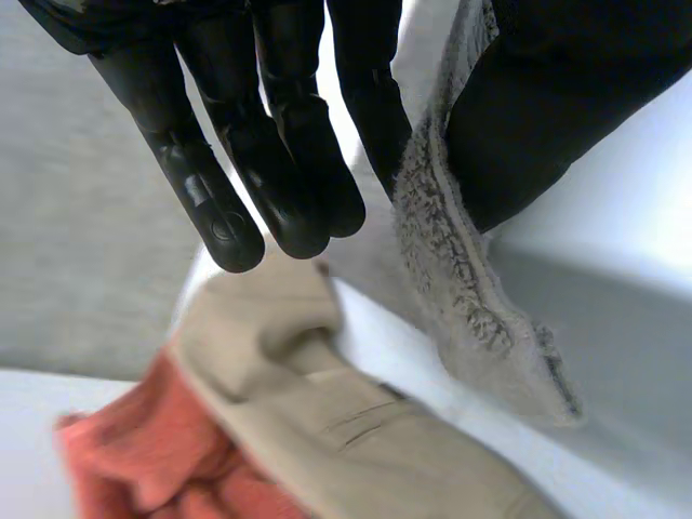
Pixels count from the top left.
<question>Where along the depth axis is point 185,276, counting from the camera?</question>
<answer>About 726 mm.</answer>
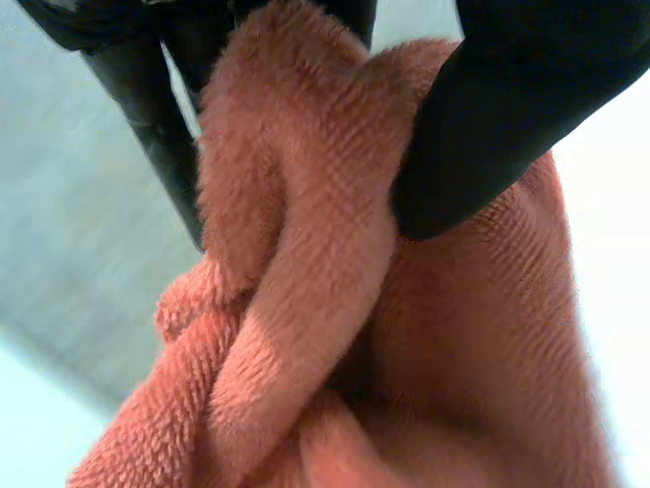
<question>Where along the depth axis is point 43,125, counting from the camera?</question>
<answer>About 516 mm.</answer>
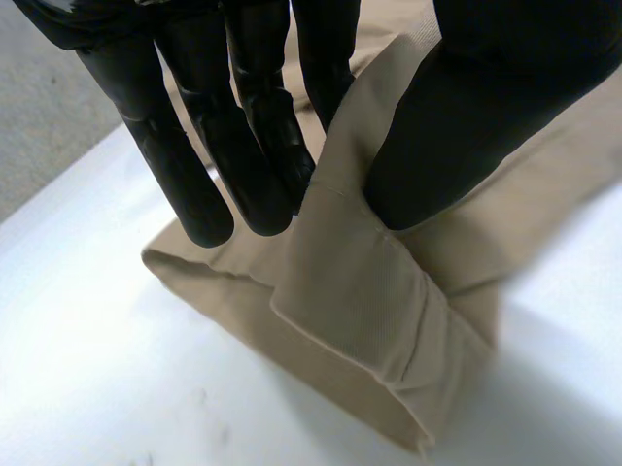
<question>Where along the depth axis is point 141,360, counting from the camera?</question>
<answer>About 214 mm.</answer>
